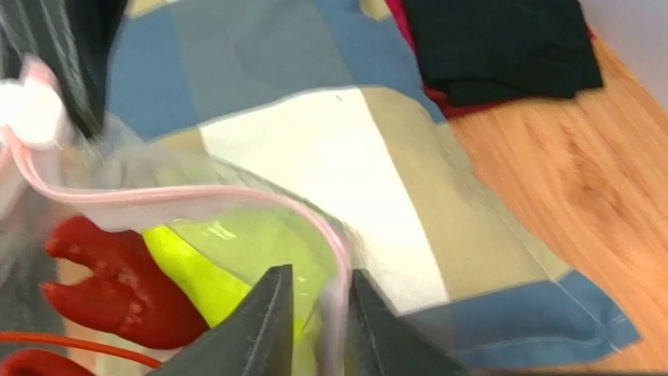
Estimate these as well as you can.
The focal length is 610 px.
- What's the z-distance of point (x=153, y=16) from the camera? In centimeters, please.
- 57.6 centimeters
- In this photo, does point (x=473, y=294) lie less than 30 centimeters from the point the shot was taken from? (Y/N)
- N
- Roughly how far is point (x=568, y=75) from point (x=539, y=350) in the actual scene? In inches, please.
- 15.2 inches
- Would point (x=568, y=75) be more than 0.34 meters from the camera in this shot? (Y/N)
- Y
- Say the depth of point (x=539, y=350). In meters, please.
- 0.473 meters
